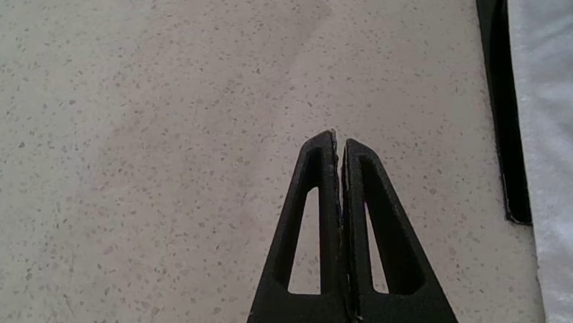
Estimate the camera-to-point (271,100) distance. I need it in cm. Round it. 34 centimeters
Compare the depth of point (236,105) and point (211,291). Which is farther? Point (236,105)
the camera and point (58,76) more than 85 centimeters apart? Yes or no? No
